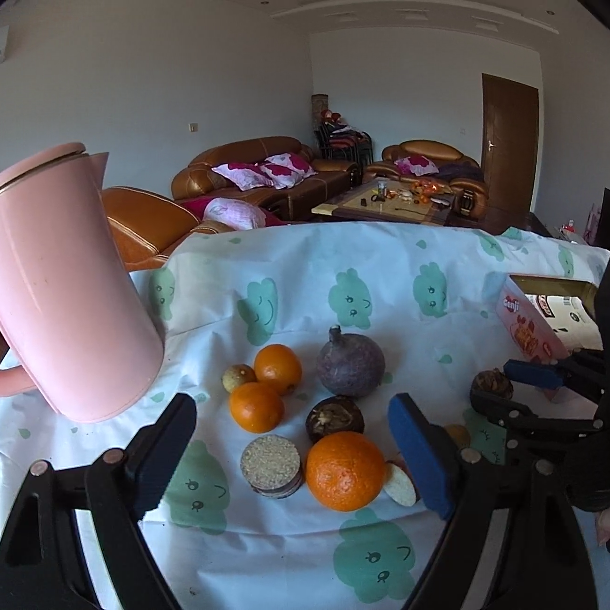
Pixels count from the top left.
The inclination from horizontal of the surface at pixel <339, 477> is 42 degrees.
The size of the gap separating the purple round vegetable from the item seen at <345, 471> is 1.7in.
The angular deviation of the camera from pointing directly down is 55 degrees.
